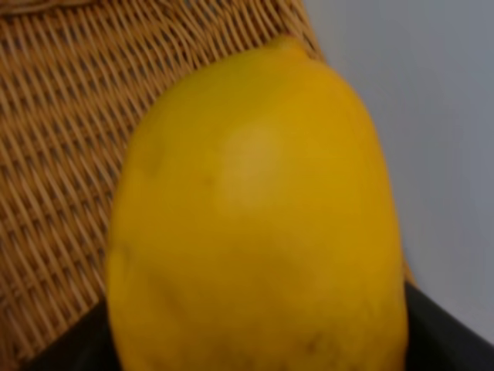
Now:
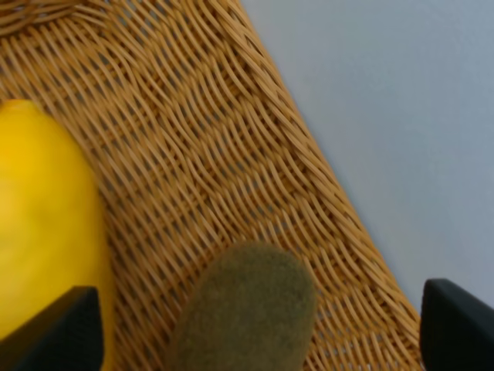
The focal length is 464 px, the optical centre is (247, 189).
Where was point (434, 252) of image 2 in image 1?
[438, 244]
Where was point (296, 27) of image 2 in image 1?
[338, 20]
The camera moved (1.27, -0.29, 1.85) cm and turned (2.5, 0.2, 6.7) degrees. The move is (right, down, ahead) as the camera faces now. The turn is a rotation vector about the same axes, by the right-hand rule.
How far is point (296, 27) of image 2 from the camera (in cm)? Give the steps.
Same point in image 1: (338, 20)
Lens distortion: small
With the camera's turn undone = (338, 20) rotated by (-2.5, -0.2, -6.7) degrees = (316, 33)
Parallax in x = 316 − 296 = 20 px
Pixels from centre = 316 − 247 = 69 px
Depth = (focal length × move right − pixels from centre × move ahead) ÷ parallax = (464 × 1.27 − 69 × 1.85) ÷ 20 = (589.28 − 127.65) ÷ 20 = 461.63 ÷ 20 = 23.1 cm
